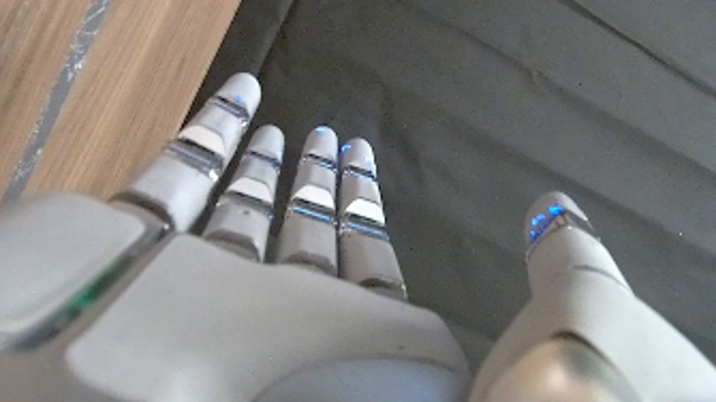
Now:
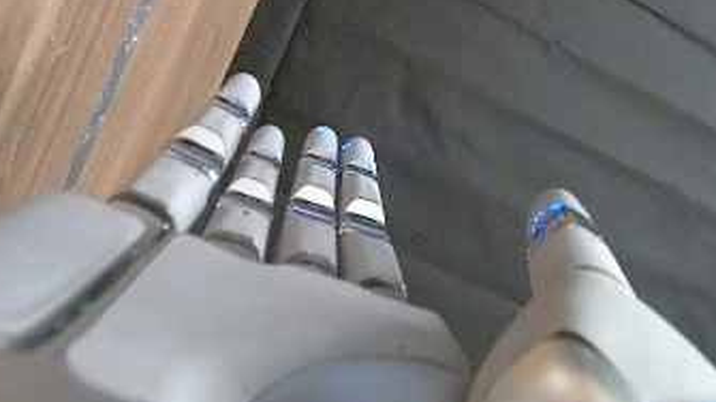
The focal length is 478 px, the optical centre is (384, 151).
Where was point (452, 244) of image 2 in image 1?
[430, 280]
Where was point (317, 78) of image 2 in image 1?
[290, 104]
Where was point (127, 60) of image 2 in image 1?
[69, 89]
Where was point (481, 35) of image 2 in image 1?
[462, 63]
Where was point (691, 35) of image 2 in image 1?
[674, 68]
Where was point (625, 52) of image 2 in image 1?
[608, 84]
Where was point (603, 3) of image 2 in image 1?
[586, 33]
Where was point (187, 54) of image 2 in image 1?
[145, 80]
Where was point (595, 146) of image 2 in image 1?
[578, 179]
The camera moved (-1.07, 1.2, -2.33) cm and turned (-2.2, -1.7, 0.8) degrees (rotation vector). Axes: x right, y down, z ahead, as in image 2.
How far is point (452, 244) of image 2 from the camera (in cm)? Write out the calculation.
Same point in image 1: (430, 280)
Lens distortion: small, but non-square pixels can throw off triangulation
Depth: about 58.4 cm
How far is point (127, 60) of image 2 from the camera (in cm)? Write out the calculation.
Same point in image 1: (69, 89)
Lens distortion: small
Without the rotation = (69, 89) rotated by (2.2, 1.7, -0.8) degrees = (86, 76)
Parallax in x = 86 - 127 = -41 px
Pixels from centre = 86 - 384 = -298 px
Depth = (focal length * move right - pixels from centre * move ahead) / parallax = (478 * (-1.07) - (-298) * (-2.33)) / (-41) = (-511.46 - 694.34) / (-41) = -1205.8 / (-41) = 29.4 cm
